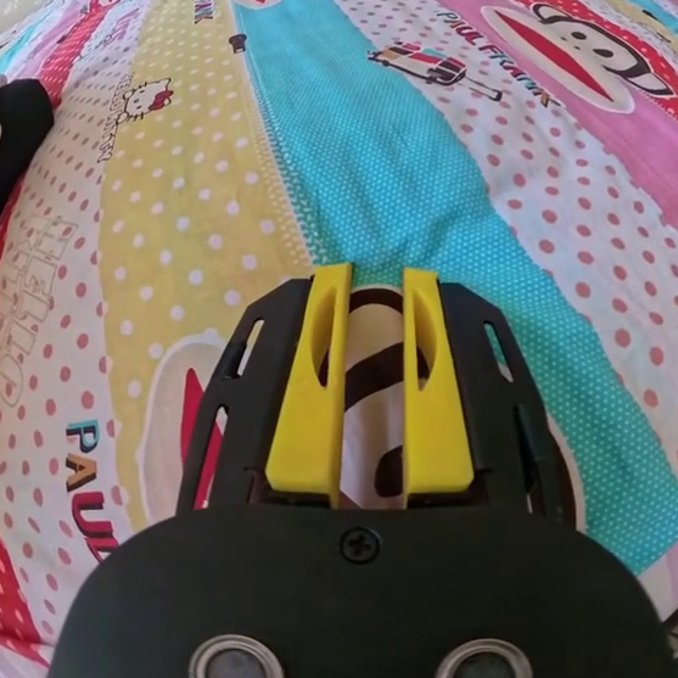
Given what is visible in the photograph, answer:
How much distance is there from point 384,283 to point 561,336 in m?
0.090

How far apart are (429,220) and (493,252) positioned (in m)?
0.038

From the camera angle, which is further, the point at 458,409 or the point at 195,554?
the point at 458,409

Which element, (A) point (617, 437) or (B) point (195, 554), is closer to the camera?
(B) point (195, 554)

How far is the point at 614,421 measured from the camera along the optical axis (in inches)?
4.85

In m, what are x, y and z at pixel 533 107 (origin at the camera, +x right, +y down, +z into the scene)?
(0.152, -0.177, 0.199)

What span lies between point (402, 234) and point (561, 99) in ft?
0.692

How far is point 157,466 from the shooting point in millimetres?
142

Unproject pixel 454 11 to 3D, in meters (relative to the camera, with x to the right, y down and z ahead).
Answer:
(0.124, -0.366, 0.257)

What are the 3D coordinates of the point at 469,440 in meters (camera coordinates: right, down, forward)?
(0.028, 0.023, 0.072)

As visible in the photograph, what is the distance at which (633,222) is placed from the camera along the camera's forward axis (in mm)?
158

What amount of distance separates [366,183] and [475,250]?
7.2 cm

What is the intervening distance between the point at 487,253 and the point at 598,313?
67mm

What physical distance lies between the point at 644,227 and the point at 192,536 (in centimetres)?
26.4

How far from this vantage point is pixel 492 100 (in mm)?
203

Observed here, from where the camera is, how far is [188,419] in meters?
0.148

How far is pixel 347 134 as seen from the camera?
19.3cm

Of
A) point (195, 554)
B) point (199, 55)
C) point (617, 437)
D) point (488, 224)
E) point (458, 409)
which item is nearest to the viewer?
point (195, 554)

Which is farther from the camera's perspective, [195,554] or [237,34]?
[237,34]

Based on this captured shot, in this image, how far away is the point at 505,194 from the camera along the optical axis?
17.4 centimetres

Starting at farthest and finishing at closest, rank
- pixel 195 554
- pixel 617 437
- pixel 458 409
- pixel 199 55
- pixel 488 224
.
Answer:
1. pixel 199 55
2. pixel 488 224
3. pixel 617 437
4. pixel 458 409
5. pixel 195 554

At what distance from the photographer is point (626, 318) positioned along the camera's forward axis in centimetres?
14.1

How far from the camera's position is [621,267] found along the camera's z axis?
15.1 centimetres
